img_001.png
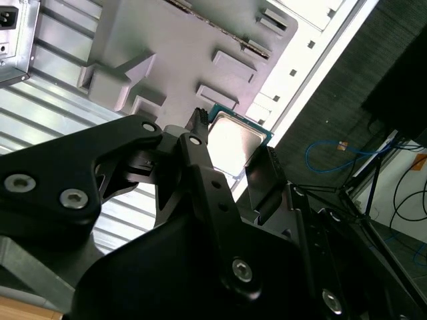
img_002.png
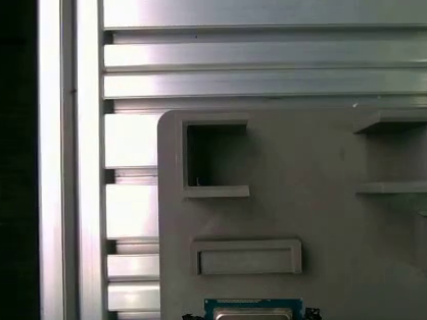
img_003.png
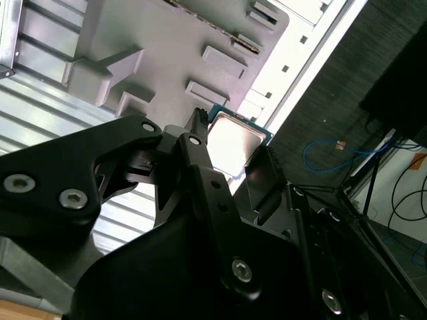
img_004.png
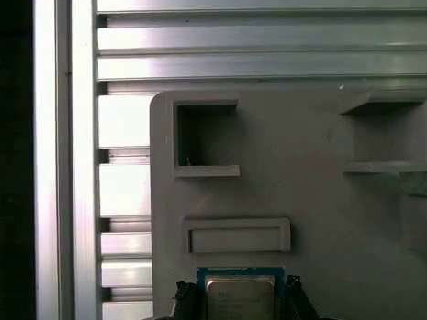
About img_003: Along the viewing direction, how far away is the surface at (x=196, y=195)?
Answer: 83 mm
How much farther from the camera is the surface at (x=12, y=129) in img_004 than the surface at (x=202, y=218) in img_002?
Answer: 854 mm
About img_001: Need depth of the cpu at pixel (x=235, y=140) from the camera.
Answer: 159 mm
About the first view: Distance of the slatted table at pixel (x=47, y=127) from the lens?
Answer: 391 mm
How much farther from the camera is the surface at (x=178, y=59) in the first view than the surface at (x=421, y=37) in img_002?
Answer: 104 mm
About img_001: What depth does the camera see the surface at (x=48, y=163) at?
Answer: 71 mm
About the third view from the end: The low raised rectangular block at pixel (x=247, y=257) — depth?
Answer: 210 mm
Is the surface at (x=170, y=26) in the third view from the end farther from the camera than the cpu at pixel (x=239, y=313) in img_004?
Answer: Yes
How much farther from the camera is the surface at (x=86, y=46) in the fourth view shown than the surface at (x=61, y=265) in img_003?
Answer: 152 mm
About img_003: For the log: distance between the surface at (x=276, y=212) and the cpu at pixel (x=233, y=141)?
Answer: 47 mm
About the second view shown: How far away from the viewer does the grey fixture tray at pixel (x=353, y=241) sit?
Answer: 218 mm
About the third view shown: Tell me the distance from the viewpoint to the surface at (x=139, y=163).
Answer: 106 mm
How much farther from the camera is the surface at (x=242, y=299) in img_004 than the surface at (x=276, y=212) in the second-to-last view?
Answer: 32 mm
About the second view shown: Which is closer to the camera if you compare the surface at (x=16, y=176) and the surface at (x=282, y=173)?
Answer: The surface at (x=282, y=173)
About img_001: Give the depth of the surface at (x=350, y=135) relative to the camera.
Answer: 1303 mm
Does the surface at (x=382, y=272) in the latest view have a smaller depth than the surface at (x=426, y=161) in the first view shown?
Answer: Yes
